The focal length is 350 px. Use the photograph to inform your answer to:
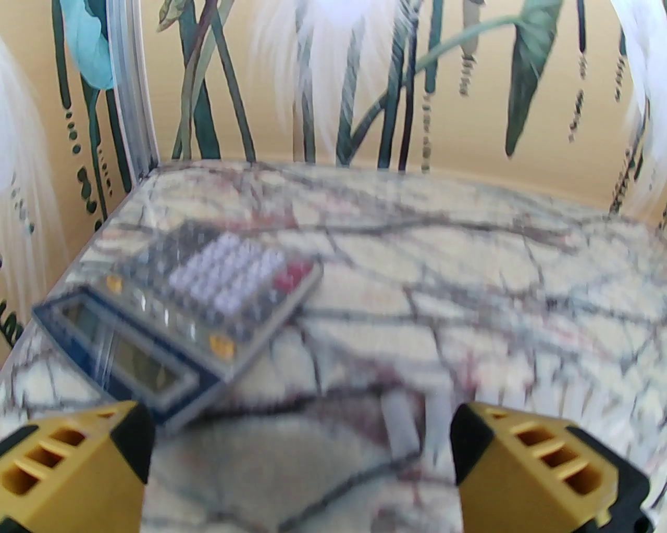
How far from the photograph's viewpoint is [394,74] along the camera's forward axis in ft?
1.198

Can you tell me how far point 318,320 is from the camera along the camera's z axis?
0.235 meters

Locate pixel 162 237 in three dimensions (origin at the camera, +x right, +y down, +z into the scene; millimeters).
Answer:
(-116, -15, 273)

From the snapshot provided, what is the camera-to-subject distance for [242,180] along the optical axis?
0.387 metres

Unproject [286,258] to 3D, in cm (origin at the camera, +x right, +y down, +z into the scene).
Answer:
(-1.2, 0.2, 26.3)

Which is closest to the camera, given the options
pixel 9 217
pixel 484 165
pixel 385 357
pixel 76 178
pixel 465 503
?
pixel 465 503

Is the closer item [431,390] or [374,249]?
[431,390]

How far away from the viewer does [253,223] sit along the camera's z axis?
1.050ft

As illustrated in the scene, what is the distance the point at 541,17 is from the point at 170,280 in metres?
0.510

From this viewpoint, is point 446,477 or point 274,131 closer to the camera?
point 446,477

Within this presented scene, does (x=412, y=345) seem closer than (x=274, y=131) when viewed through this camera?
Yes

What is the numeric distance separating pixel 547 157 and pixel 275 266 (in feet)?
1.391

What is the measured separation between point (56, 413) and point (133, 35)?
445mm

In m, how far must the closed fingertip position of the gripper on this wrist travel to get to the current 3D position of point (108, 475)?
0.053

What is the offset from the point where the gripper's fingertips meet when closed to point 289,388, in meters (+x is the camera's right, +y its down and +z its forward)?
(-0.002, 0.032, 0.103)

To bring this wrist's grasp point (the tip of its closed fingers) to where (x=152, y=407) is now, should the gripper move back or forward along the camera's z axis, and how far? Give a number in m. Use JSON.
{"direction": "forward", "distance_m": 0.047}

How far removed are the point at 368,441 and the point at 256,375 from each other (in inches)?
3.07

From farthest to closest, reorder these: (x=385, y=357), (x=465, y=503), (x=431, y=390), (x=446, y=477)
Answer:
(x=385, y=357)
(x=431, y=390)
(x=446, y=477)
(x=465, y=503)

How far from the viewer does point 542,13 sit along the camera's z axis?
26.1 centimetres

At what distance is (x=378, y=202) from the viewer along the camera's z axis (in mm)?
352

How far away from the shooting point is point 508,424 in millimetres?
67

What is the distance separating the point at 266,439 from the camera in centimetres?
16.9

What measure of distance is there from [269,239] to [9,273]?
270 millimetres

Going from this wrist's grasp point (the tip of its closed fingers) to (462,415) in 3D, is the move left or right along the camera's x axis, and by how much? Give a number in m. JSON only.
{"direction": "right", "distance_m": 0.051}

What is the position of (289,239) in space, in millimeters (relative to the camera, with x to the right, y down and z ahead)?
(-11, -14, 302)

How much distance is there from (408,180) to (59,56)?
441mm

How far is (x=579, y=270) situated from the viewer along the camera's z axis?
27.2cm
